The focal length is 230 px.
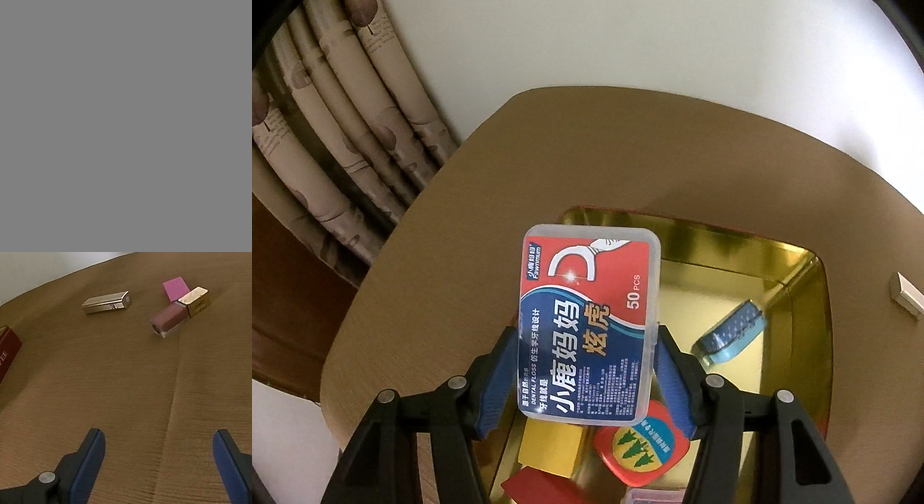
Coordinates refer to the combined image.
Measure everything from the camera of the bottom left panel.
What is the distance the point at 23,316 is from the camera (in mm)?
558

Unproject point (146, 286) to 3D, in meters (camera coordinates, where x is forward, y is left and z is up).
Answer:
(0.364, -0.031, 0.154)

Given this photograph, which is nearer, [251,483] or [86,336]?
[251,483]

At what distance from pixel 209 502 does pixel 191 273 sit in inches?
13.23

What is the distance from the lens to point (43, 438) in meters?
0.254

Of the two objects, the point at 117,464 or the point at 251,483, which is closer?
the point at 251,483

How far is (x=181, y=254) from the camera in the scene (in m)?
0.398

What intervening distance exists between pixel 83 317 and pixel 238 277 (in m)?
0.265

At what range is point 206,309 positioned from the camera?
0.268 meters

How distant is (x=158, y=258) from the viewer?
42.7 cm

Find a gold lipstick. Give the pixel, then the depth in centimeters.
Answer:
(106, 303), 35.3 centimeters

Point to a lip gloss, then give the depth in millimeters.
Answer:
(181, 312), 265 millimeters

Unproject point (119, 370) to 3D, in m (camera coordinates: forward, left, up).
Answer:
(0.266, 0.008, 0.009)

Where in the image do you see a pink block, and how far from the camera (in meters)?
(176, 289), 0.299 meters

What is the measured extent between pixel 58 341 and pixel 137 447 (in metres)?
0.247

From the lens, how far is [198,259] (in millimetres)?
362

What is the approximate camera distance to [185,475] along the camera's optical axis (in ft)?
0.535

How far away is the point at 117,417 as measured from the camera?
226mm

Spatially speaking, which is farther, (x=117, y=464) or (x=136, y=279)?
(x=136, y=279)

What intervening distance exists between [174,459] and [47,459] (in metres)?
0.141
